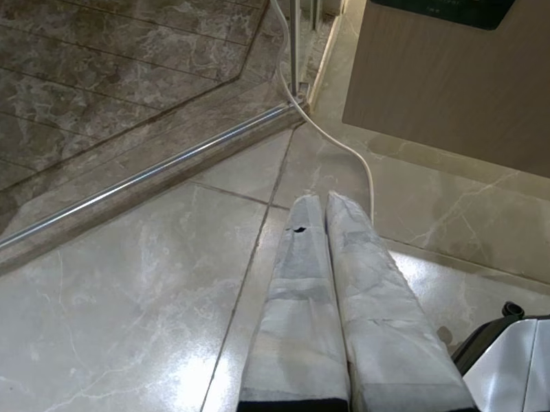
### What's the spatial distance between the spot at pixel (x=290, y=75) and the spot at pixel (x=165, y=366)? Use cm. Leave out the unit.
48.7

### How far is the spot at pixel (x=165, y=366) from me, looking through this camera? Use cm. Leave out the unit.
64.8

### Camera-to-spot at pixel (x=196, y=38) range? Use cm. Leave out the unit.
79.3

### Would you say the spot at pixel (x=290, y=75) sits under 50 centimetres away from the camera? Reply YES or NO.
NO

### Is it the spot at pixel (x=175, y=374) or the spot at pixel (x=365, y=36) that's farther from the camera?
spot at pixel (x=175, y=374)

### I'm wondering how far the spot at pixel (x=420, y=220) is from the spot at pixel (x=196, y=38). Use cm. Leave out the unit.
49.5

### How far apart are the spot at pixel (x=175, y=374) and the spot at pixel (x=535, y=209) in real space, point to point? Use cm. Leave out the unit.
62.5

